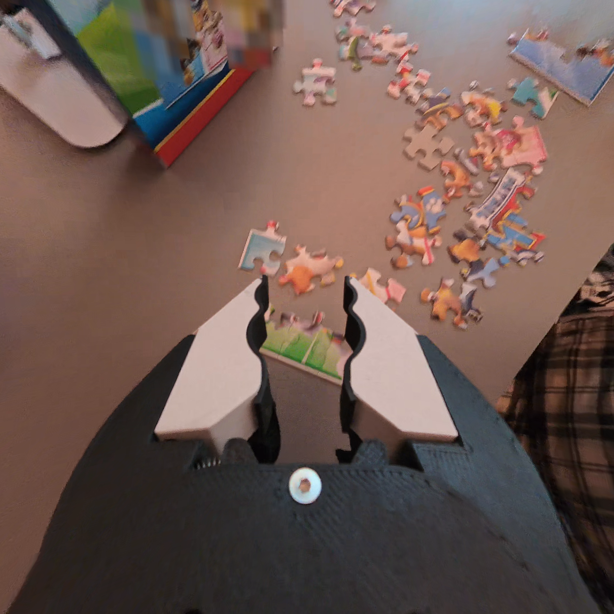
Prompt: distance camera pixel x=56, y=58
Report lengths in meters. Answer in JSON.
Response: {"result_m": 0.249}

Prompt: How much distance separates the camera from pixel x=447, y=114, in meters? Answer in JSON.
Response: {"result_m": 0.258}

Prompt: Identify whichever of pixel x=347, y=302 and pixel x=54, y=571 lies farther from the camera. Answer in JSON.
Response: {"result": "pixel x=347, y=302"}

